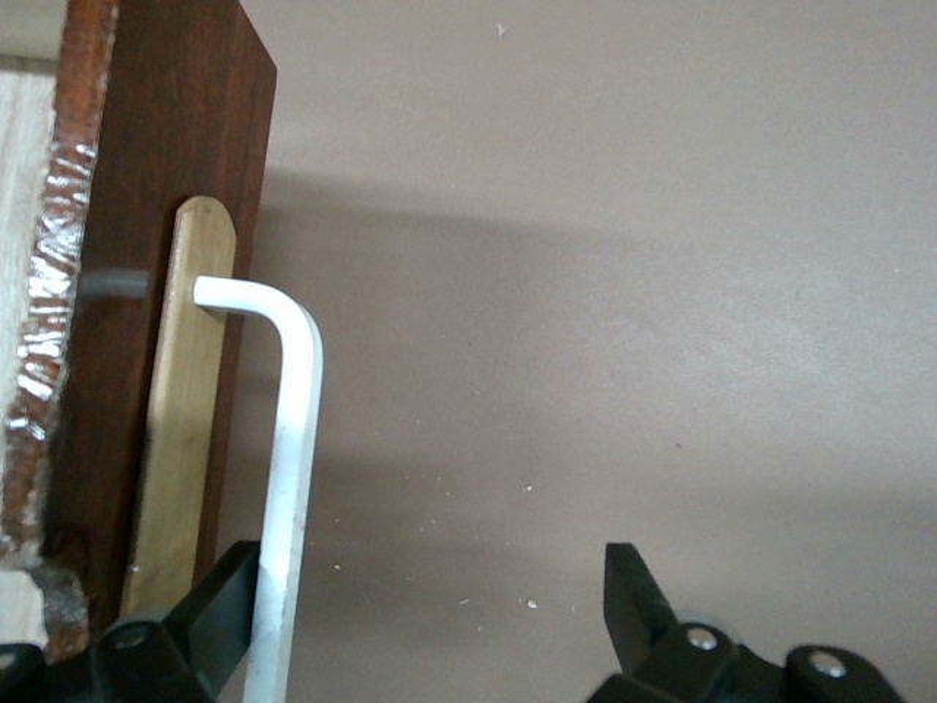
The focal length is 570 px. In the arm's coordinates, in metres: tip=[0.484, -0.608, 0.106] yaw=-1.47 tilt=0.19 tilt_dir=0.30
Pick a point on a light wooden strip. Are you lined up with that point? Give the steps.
Light wooden strip: pixel (180, 413)
Spot straight below the gripper: (462, 507)
Offset right in the image: about -0.063 m
Offset up in the image: about 0.047 m
Image right, in the arm's axes = (cos(yaw), sin(yaw)) = (cos(-1.47), sin(-1.47)) = (0.101, -0.995)
Image up, in the arm's axes = (-sin(yaw), cos(yaw)) = (0.995, 0.101)
Move = offset right * image right + offset up * image up = -0.063 * (0.101, -0.995) + 0.047 * (0.995, 0.101) = (0.040, 0.067) m
Goal = tip + move = (0.484, -0.608) + (0.040, 0.067) = (0.524, -0.541) m
Distance to move = sqrt(0.040^2 + 0.067^2) = 0.078 m
Lined up (within 0.02 m)? 0.078 >= 0.02, so no
